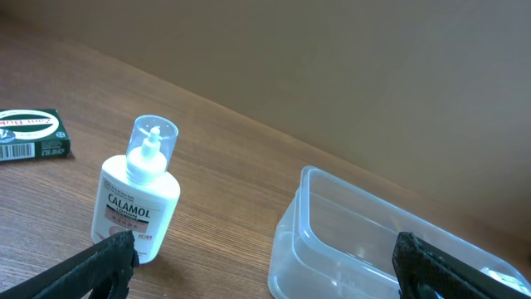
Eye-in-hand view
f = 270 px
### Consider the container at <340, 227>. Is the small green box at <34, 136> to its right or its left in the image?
left

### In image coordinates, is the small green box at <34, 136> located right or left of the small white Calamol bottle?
left

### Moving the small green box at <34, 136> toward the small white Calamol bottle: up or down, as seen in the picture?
down

